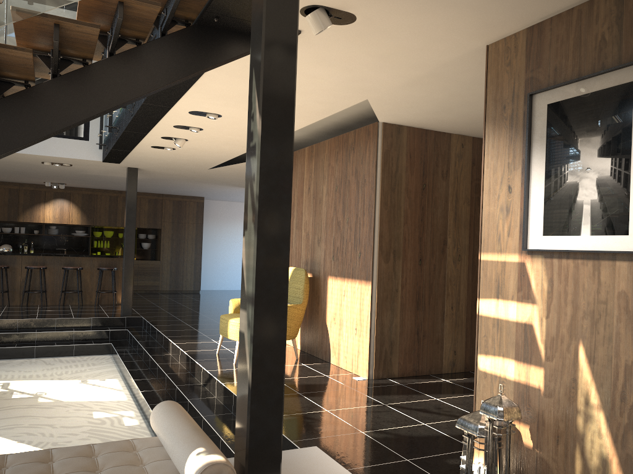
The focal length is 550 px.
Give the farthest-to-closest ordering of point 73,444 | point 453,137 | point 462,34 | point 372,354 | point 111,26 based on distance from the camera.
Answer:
point 453,137
point 372,354
point 73,444
point 462,34
point 111,26

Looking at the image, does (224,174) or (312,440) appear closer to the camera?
(312,440)

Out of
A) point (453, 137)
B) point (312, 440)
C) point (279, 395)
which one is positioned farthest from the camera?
point (453, 137)

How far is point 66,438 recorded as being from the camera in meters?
5.19

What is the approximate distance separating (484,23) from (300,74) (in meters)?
1.54

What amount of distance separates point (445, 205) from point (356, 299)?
1443mm

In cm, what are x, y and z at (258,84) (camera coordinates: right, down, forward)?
(-27, -74, 252)

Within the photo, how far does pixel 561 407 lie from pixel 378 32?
2415 millimetres

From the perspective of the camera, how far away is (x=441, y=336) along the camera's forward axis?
609 centimetres

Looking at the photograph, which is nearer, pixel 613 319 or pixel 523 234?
pixel 613 319

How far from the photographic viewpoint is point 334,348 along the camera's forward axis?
637 cm

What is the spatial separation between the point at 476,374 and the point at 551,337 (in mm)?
671

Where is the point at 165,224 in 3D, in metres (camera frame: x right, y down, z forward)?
(-4.11, -0.53, 14.98)

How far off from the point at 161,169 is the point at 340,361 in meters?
5.61

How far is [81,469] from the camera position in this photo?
2465 millimetres

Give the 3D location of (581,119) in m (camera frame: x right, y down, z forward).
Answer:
(1.38, -0.65, 2.85)

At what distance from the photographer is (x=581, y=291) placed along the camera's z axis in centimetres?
284

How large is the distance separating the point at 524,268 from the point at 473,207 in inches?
126

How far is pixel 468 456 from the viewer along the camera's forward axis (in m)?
3.17

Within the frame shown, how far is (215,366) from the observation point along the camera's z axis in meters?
6.06

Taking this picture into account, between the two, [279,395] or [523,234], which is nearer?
[279,395]

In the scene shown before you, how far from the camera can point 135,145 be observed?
24.8 feet

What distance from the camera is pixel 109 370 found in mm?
7985
